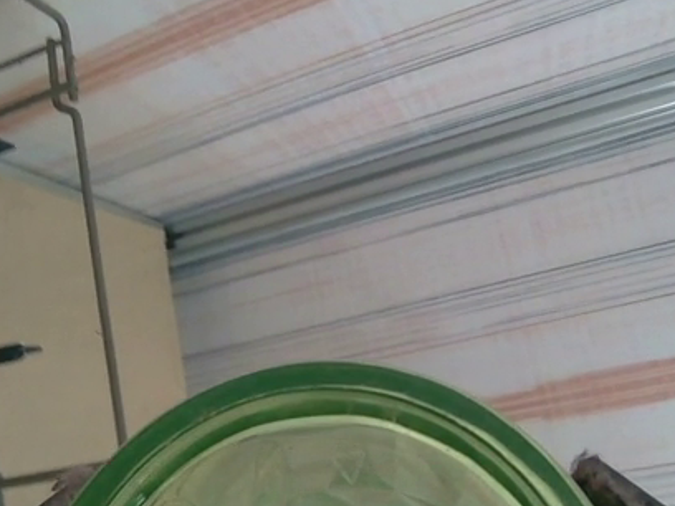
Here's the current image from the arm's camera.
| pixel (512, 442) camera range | 0.084m |
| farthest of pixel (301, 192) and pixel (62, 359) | pixel (301, 192) |
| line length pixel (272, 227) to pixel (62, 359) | 0.279m |
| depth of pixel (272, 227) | 0.706m |
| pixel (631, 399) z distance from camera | 0.580m |
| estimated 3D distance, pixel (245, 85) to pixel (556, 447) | 0.421m |
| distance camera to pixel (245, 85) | 0.489m |
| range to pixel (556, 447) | 0.591m |
